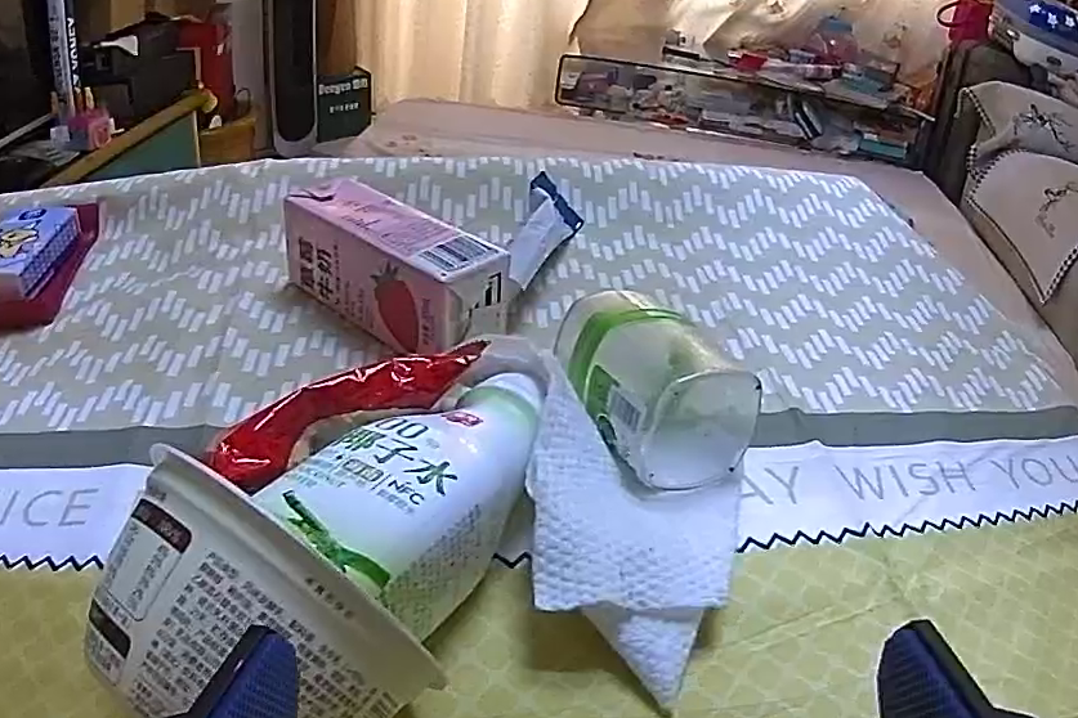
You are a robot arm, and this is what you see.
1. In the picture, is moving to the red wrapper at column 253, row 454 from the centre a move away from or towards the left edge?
towards
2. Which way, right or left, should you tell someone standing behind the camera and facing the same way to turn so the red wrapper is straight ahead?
left
